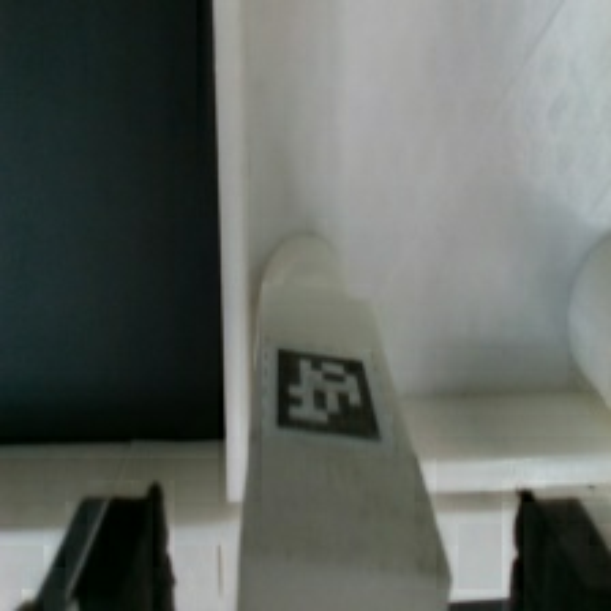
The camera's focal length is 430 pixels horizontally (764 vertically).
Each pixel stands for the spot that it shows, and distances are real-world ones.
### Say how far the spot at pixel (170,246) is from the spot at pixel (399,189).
78mm

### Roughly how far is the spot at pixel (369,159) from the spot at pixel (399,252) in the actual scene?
22mm

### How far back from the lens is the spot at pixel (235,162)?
113mm

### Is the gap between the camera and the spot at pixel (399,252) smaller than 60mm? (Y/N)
N

